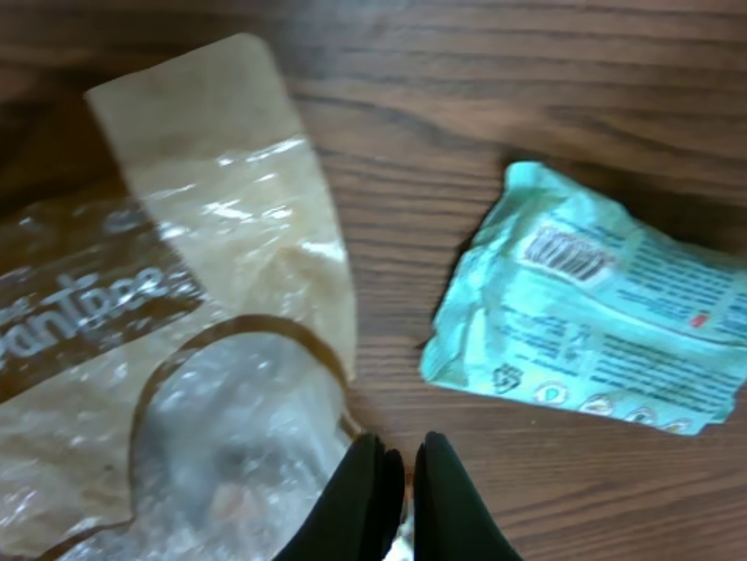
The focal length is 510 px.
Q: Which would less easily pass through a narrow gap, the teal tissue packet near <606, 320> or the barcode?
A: the teal tissue packet
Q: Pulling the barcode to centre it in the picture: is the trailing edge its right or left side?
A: right
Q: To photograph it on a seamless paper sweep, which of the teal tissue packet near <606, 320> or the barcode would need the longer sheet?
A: the teal tissue packet
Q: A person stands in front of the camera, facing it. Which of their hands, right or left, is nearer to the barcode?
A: left
